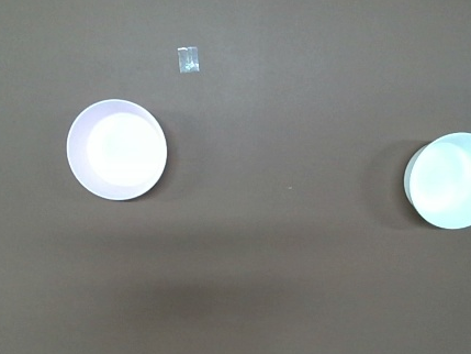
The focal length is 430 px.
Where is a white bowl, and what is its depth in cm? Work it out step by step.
Location: (118, 145)
Opposite edges: (116, 99), (116, 199)
Apparent span = 199 - 99 = 100 px
Actual span ≈ 12.2 cm
Distance from the camera = focal length * actual span / apparent span = 430 * 12.2 / 100 = 52.5 cm
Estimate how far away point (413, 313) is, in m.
0.577
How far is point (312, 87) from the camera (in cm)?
52.6
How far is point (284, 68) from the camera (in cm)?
52.1
